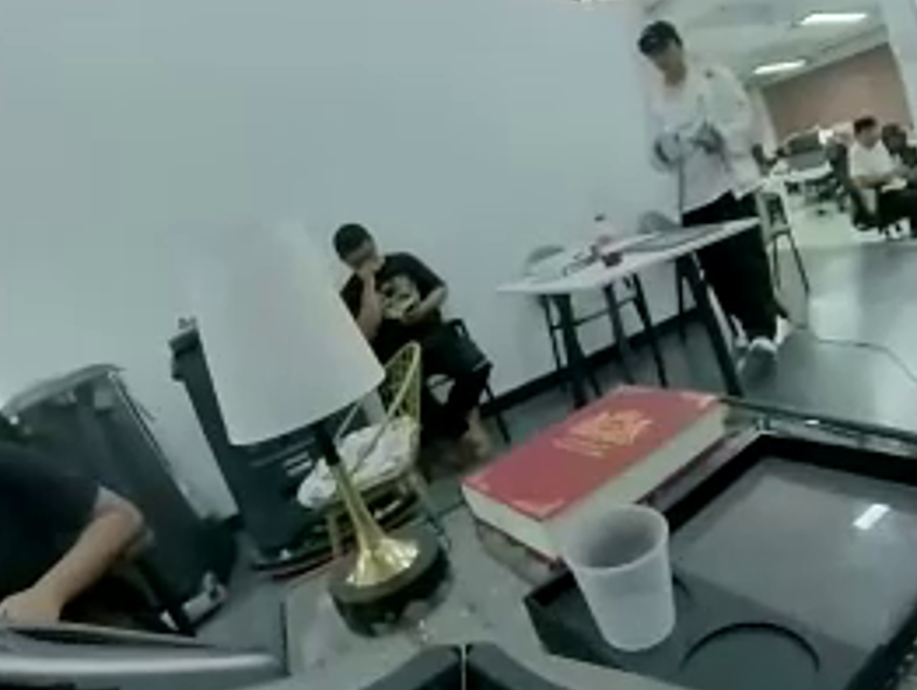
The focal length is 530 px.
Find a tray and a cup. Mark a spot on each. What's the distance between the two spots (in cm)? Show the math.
Tray: pixel (876, 523), depth ≈ 34.1 cm
Cup: pixel (621, 576), depth ≈ 29.8 cm
Offset across the image ≈ 22.6 cm
Depth offset = 34.1 - 29.8 = 4.3 cm
Distance = sqrt(offset across the image^2 + depth offset^2) = sqrt(22.6^2 + 4.3^2) = 23.0 cm
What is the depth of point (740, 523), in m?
0.413
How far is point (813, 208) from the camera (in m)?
4.050
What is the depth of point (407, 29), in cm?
252.3
